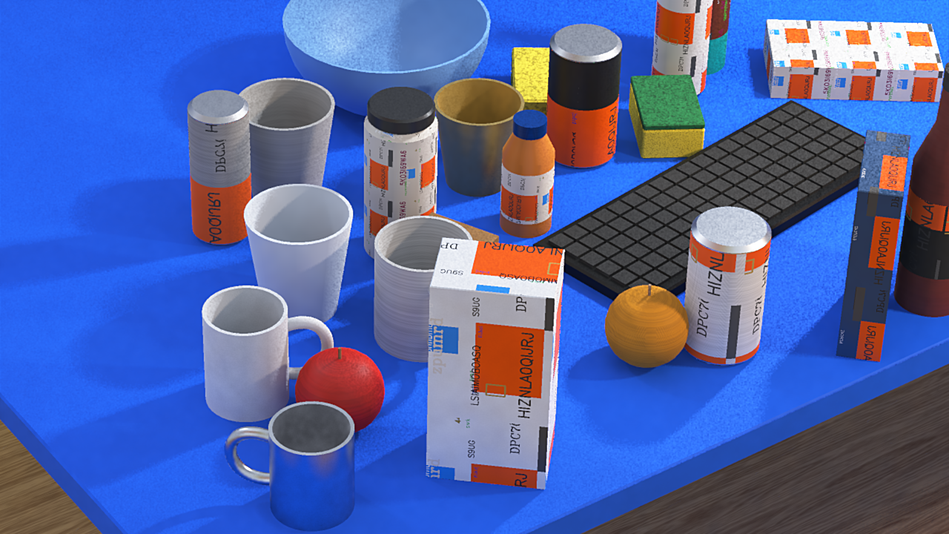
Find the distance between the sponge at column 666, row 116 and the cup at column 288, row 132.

roughly 0.37 metres

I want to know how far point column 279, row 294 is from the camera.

That's 2.22 metres.

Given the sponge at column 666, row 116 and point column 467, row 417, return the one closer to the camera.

It's point column 467, row 417.

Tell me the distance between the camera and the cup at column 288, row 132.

Its depth is about 2.33 metres.

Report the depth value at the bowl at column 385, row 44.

Roughly 2.60 metres.

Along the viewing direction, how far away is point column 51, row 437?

Approximately 2.12 metres.

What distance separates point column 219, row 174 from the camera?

It's about 2.29 metres away.

